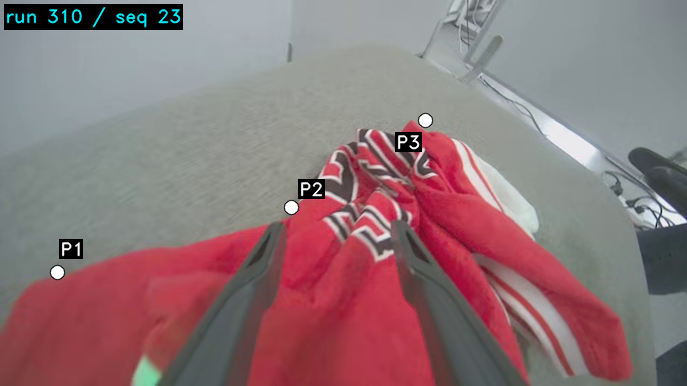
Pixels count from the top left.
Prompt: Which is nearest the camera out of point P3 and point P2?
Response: Point P2

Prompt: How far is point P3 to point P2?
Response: About 22.2 cm

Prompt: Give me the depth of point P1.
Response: About 13.2 cm

